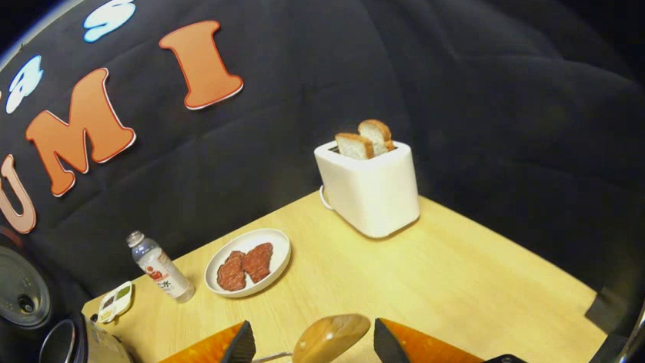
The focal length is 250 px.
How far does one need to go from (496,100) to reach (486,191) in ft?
0.984

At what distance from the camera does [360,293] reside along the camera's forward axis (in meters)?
0.311

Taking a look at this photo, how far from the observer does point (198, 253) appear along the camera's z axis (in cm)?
57.9

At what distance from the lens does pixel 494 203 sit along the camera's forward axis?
1.951 feet

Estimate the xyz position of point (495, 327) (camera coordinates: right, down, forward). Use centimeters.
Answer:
(20.5, 17.6, 17.9)

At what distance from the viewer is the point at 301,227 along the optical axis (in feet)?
1.762

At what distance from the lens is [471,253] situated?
30.3 centimetres

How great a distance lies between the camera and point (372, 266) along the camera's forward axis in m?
0.356

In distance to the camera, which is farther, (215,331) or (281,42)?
(281,42)

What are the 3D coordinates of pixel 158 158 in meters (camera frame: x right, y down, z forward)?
(-0.423, -0.085, 0.540)

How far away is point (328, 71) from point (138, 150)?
0.574m

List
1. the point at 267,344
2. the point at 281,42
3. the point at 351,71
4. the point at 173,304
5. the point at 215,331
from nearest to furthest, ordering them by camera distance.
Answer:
the point at 267,344 < the point at 215,331 < the point at 173,304 < the point at 281,42 < the point at 351,71

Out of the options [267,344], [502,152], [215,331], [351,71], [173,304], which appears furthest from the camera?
[351,71]

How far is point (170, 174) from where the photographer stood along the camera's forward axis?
1.851ft

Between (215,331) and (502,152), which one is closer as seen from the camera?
(215,331)

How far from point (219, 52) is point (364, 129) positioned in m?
0.458

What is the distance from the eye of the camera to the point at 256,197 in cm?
68.2

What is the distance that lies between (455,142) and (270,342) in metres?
0.714

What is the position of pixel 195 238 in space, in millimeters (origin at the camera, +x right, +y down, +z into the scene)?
(-370, 179, 632)

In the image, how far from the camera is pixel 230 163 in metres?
0.628

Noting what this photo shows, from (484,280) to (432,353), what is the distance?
24.3 cm

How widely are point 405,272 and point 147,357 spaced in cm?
50.5

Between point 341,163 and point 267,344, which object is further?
point 341,163
